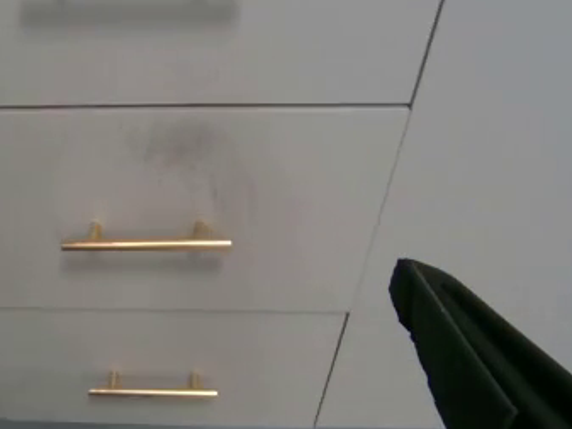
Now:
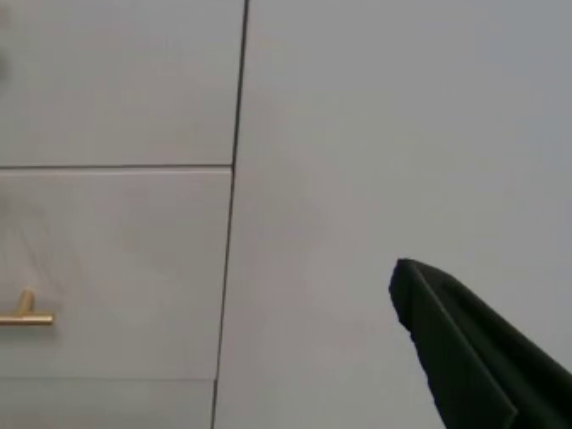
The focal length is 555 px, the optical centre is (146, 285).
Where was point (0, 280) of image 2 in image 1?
[180, 210]
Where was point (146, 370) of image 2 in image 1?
[285, 303]
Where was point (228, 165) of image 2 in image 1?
[406, 104]
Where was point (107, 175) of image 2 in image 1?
[299, 111]
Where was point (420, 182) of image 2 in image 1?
[571, 116]
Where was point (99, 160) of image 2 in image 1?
[295, 96]
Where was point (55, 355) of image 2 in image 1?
[206, 287]
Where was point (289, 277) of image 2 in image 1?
[435, 209]
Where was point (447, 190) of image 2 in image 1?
out of view
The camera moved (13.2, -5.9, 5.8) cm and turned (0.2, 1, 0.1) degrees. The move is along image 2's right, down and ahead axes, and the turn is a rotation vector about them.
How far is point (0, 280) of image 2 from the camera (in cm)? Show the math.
In image 1: (180, 210)
Lens distortion: small
Corrected for the turn = (180, 210) rotated by (-0.2, -1, -0.1) degrees = (170, 212)
Parallax in x = 170 - 0 = 170 px
Pixels from centre = 170 - 146 = 24 px
Depth = (focal length * move right - pixels from centre * move ahead) / parallax = (555 * 13.2 - 24 * 5.8) / 170 = (7326 - 139.2) / 170 = 7186.8 / 170 = 42.3 cm
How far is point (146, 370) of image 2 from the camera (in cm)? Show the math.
In image 1: (285, 303)
Lens distortion: small
Corrected for the turn = (285, 303) rotated by (-0.2, -1, -0.1) degrees = (275, 305)
Parallax in x = 275 - 146 = 129 px
Pixels from centre = 275 - 146 = 129 px
Depth = (focal length * move right - pixels from centre * move ahead) / parallax = (555 * 13.2 - 129 * 5.8) / 129 = (7326 - 748.2) / 129 = 6577.8 / 129 = 51.0 cm
